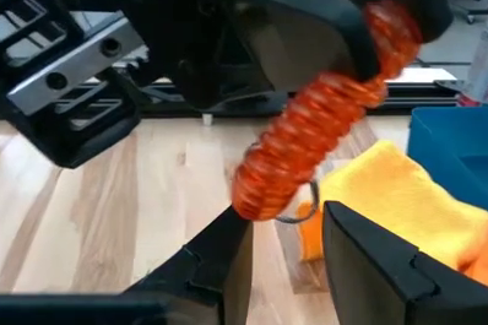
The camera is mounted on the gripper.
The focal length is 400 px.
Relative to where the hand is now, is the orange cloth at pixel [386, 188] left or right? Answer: Looks like right.
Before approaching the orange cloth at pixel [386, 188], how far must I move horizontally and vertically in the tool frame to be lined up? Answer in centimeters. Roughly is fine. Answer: The sideways and vertical offset from the gripper's axis to the orange cloth at pixel [386, 188] is 11 centimeters to the right and 10 centimeters down.
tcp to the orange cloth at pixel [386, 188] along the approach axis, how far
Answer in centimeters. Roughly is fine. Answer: The orange cloth at pixel [386, 188] is 22 centimeters ahead.
